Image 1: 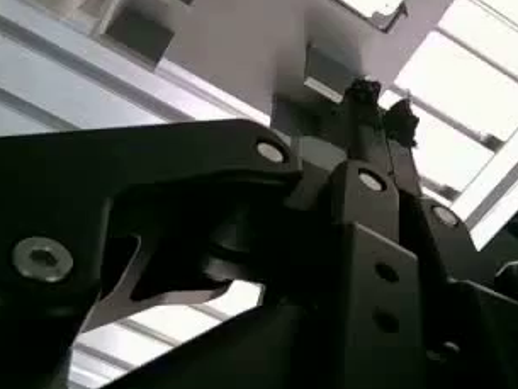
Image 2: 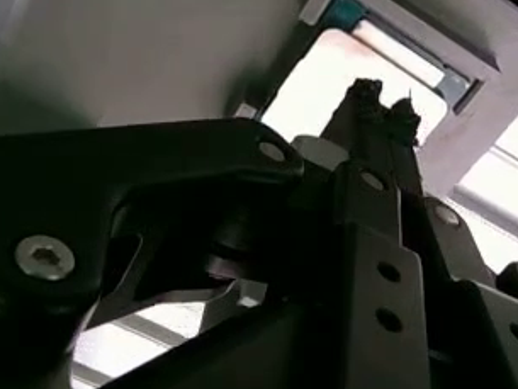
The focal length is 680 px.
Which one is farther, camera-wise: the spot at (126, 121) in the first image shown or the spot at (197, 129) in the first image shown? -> Farther: the spot at (126, 121) in the first image shown
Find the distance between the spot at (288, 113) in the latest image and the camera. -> 195 mm from the camera.
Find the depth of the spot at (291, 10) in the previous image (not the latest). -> Roughly 331 mm from the viewpoint.
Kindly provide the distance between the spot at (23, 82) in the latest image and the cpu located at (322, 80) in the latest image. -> Close to 95 mm.
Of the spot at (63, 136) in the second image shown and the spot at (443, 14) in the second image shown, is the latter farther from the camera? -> Yes
